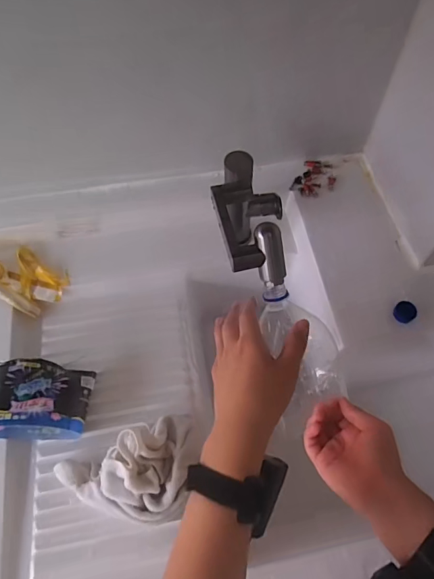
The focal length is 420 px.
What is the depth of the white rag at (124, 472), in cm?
50.9
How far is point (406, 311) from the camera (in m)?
0.583
